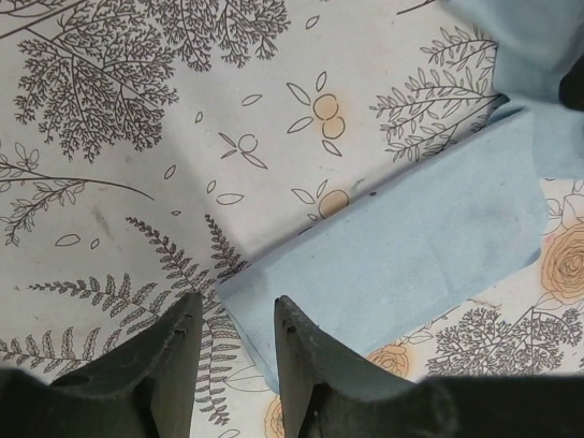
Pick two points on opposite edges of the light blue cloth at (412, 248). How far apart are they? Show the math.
Physical span ≈ 14.3 cm
Edge pixels: (245, 343), (537, 178)
Apparent span = sqrt((537 - 245)^2 + (343 - 178)^2) = 335 px
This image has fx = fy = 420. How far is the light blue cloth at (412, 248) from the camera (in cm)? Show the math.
Depth = focal length * physical span / apparent span = 420 * 14.3 / 335 = 17.9 cm
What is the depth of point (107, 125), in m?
0.140
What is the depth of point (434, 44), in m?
0.153
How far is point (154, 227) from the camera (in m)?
0.153
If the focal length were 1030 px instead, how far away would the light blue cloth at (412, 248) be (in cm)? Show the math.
Depth = focal length * physical span / apparent span = 1030 * 14.3 / 335 = 44.0 cm
